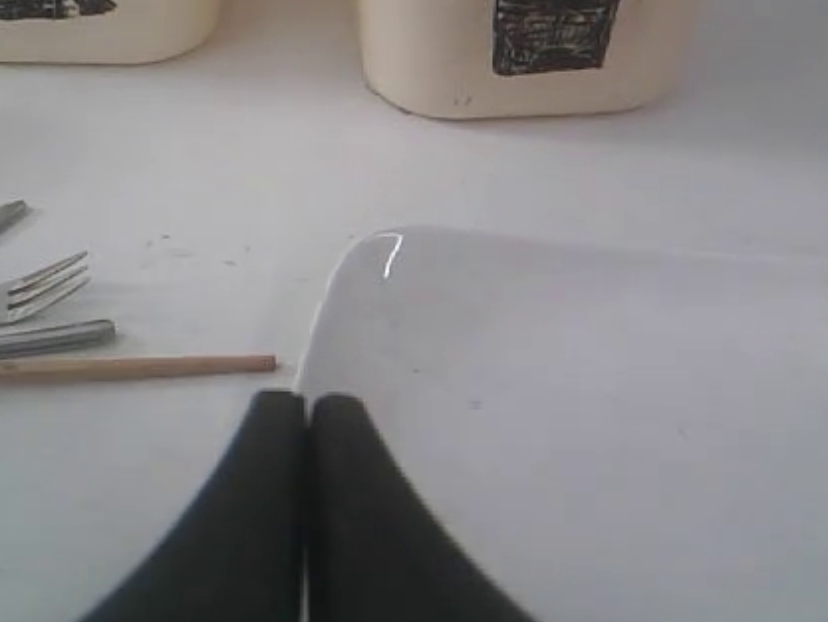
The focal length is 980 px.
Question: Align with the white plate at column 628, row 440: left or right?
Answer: Right.

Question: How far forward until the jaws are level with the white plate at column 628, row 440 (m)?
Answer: 0.177 meters.

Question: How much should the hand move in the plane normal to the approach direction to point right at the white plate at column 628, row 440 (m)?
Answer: Right 0.110 meters, down 0.117 meters.

